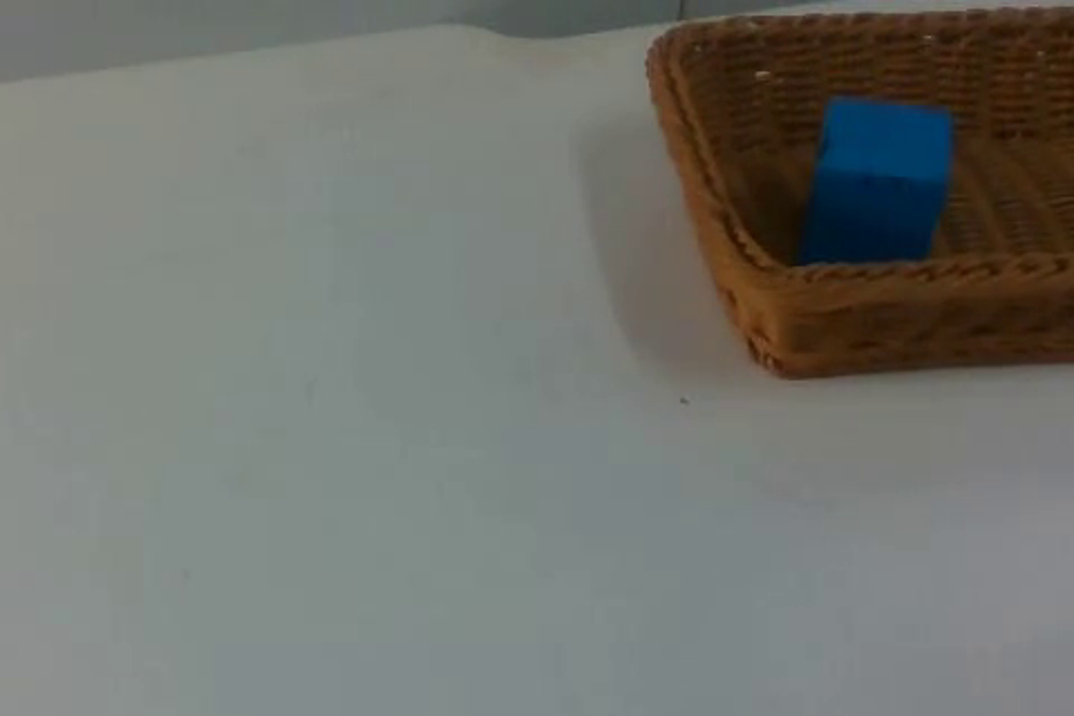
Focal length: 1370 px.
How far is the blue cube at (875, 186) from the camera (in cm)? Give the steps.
True size ~ 4.9 cm
Edge pixels: (814, 176), (944, 198)
Size in pixels = sqrt((944 - 814)**2 + (198 - 176)**2) = 132 px
Distance = focal length * true size / size in pixels = 1370 * 4.9 / 132 = 50.9 cm
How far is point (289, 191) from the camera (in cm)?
65.4
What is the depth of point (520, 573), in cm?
49.6
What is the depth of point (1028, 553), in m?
0.493
